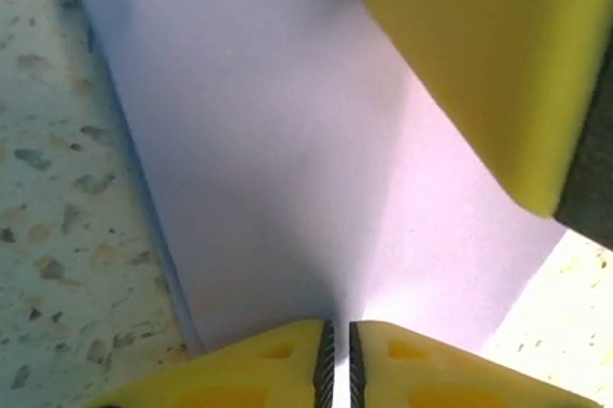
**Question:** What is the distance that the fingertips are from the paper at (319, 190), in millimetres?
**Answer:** 27

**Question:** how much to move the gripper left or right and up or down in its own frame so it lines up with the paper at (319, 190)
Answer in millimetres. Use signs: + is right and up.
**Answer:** -3, 26

